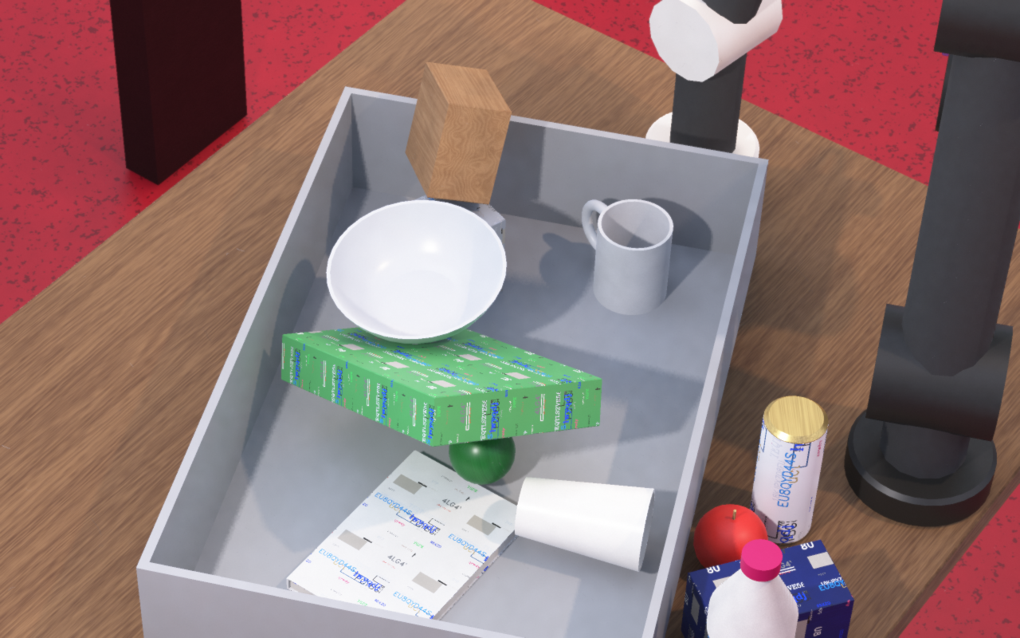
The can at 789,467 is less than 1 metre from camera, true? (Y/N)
N
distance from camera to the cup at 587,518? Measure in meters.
2.12 metres
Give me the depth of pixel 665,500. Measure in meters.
2.22 metres
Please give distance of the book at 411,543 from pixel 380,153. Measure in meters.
0.45 metres
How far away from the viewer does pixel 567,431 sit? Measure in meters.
2.27 metres
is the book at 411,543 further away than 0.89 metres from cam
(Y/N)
Y
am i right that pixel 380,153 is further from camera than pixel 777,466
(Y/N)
Y
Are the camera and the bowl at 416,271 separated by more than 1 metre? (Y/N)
Y
